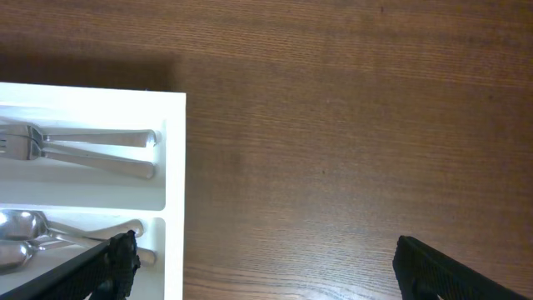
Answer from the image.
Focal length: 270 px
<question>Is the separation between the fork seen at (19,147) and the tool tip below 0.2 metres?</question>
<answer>No.</answer>
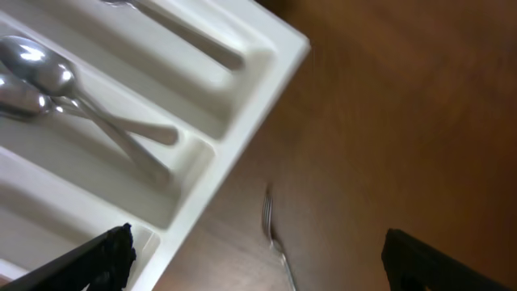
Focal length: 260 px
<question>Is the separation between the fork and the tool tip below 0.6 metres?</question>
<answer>Yes.</answer>
